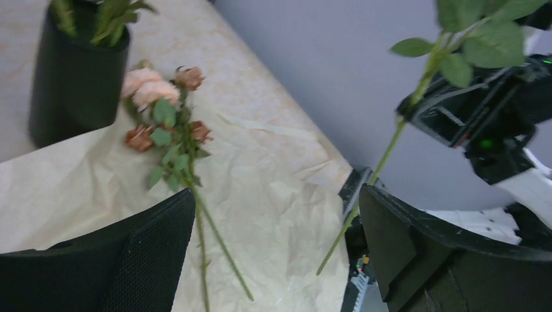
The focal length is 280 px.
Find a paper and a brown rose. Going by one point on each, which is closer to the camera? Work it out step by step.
Paper: at (73, 185), depth ≈ 33.5 cm
Brown rose: at (138, 141), depth ≈ 44.2 cm
Comparison: 33.5 < 44.2
Answer: paper
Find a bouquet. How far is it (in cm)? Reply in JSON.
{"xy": [155, 97], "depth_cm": 47.3}
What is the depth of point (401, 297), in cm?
9.9
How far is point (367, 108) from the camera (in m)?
0.81
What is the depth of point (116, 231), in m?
0.09
